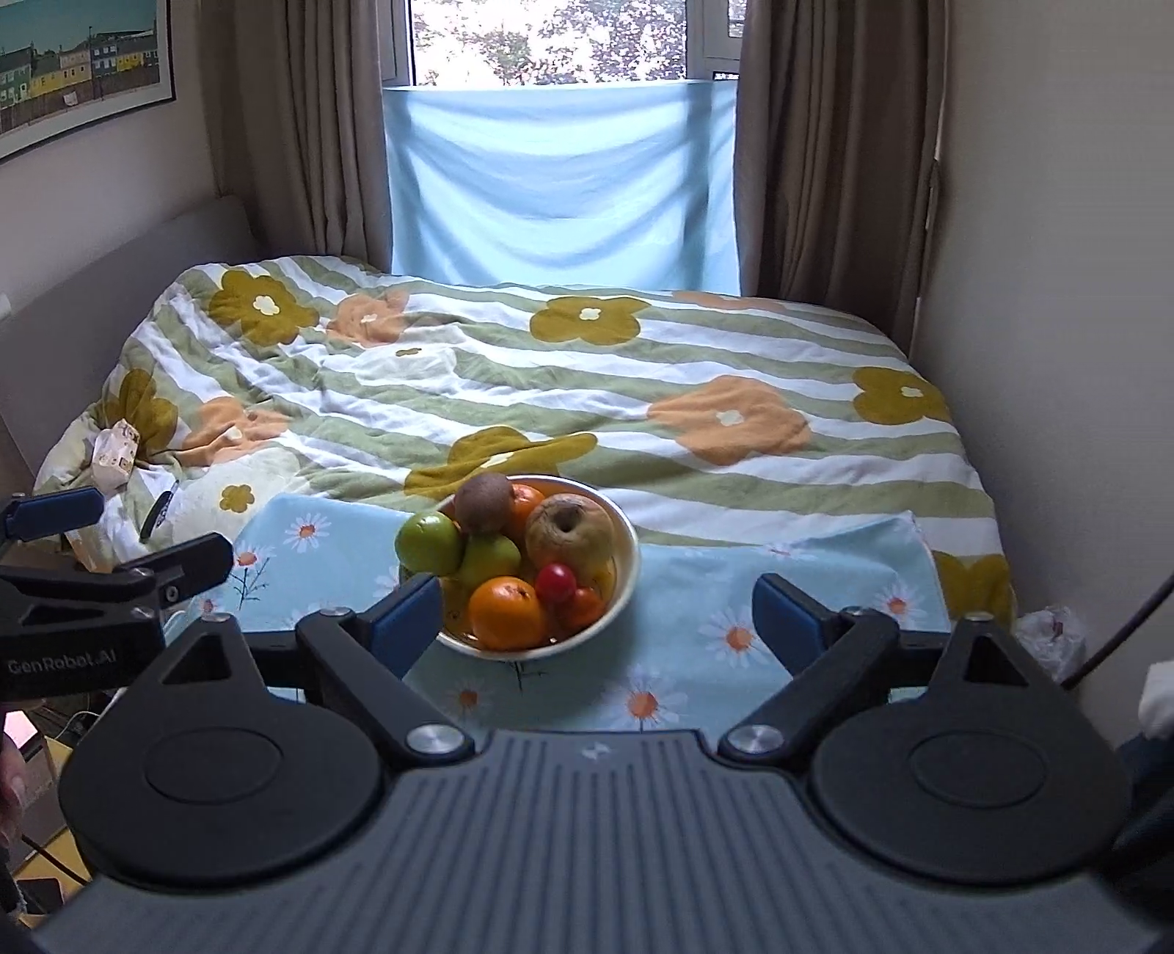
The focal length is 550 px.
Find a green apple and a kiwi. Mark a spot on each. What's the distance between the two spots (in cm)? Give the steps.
Green apple: pixel (430, 544), depth ≈ 40.9 cm
Kiwi: pixel (483, 501), depth ≈ 42.9 cm
Gap in the image plane ≈ 5.1 cm
Depth gap = 42.9 - 40.9 = 2.0 cm
Distance = sqrt(gap in the image plane^2 + depth gap^2) = sqrt(5.1^2 + 2.0^2) = 5.5 cm
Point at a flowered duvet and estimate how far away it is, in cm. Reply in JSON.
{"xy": [558, 382], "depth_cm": 106.6}
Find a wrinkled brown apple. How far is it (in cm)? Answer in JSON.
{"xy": [571, 533], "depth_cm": 42.0}
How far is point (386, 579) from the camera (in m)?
0.46
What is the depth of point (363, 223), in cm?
156.5
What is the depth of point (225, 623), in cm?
7.6
